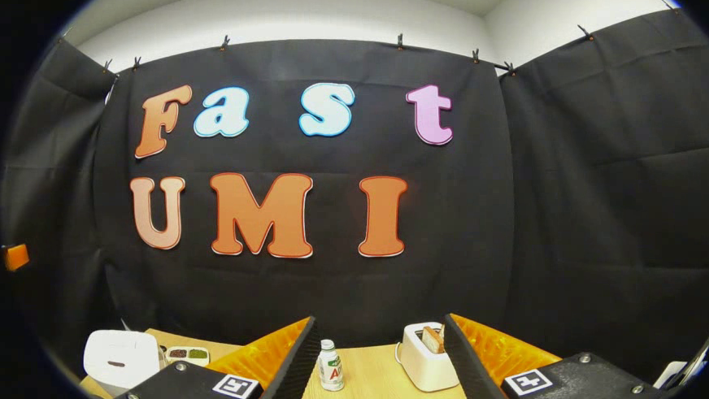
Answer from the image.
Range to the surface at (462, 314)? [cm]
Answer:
87.0 cm
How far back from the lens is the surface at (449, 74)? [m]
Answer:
0.988 m
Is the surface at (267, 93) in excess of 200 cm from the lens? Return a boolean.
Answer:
false
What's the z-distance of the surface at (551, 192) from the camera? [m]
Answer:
0.767 m
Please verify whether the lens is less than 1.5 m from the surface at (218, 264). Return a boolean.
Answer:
true
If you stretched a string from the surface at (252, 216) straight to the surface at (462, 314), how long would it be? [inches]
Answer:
34.9 in
